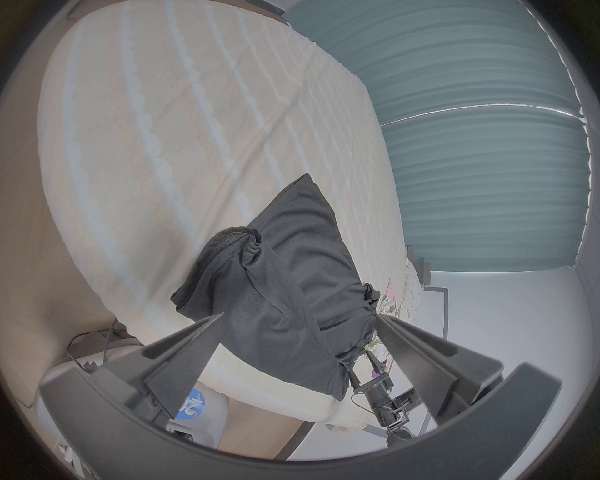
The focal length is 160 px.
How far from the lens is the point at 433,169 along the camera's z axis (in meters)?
1.14

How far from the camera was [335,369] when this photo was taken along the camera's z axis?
0.34 meters

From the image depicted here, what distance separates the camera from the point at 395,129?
1.14 m

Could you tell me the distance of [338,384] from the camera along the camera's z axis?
0.34m

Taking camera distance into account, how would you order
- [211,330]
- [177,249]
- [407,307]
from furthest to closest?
[407,307]
[177,249]
[211,330]

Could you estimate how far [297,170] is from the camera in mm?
271

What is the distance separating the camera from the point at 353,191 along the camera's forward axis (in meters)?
0.45

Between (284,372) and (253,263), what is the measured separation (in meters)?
0.20

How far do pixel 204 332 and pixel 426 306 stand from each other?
1984 millimetres

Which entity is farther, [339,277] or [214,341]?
[339,277]

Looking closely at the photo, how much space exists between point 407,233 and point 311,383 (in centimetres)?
191.3

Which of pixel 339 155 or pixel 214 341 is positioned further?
pixel 339 155

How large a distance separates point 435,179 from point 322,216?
5.224 feet

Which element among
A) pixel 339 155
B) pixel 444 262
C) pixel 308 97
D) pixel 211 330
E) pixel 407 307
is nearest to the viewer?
pixel 211 330

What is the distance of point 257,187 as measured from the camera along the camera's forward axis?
21.0cm

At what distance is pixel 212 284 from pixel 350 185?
42.1 cm

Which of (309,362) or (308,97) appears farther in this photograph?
(308,97)

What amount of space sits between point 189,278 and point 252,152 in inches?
6.77

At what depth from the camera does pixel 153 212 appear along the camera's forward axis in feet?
0.39

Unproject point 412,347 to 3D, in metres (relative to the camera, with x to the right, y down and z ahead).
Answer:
(0.051, 0.049, 0.056)

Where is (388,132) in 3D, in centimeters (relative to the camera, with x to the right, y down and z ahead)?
(81.4, -98.0, 119.7)

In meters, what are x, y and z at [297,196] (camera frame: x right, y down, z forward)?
(-0.002, -0.070, 0.256)

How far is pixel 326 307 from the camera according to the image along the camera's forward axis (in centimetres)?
31.6
